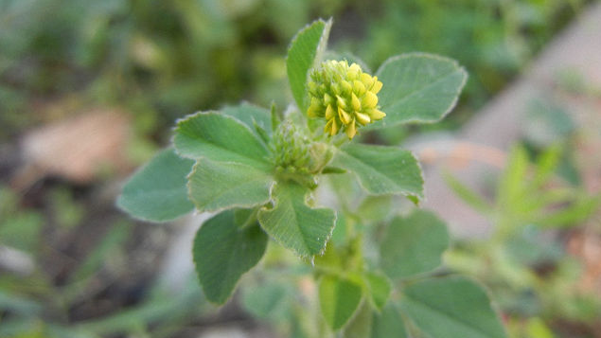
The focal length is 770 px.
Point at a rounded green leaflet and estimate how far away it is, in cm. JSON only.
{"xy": [225, 254], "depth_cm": 8.9}
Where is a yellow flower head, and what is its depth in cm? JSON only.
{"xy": [344, 97], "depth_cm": 8.1}
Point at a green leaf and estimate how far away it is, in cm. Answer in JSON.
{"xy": [455, 315], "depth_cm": 11.0}
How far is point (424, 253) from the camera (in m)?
0.107
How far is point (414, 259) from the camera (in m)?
0.107
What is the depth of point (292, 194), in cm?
8.7
